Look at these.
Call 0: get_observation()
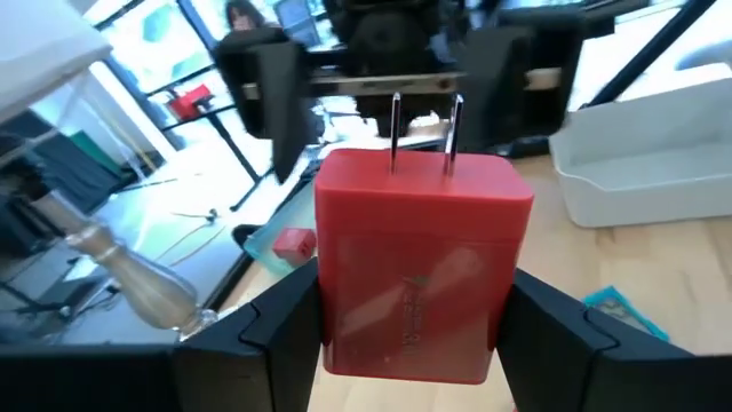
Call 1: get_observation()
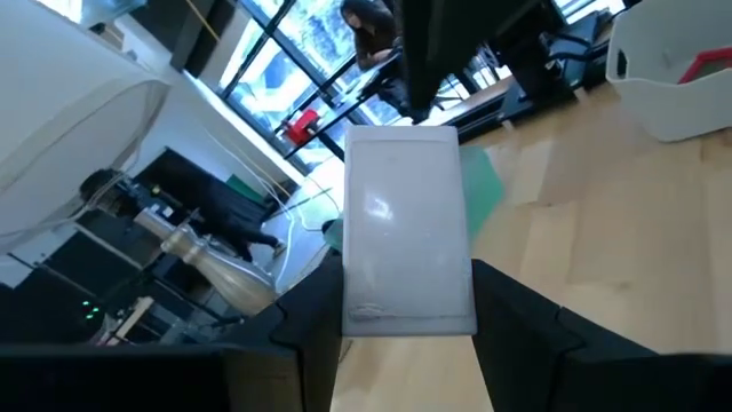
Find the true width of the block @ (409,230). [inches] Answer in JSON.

{"answer_in": 1.3}

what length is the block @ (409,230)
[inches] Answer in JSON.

{"answer_in": 2.4}

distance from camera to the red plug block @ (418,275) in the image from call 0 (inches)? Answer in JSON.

{"answer_in": 3.2}

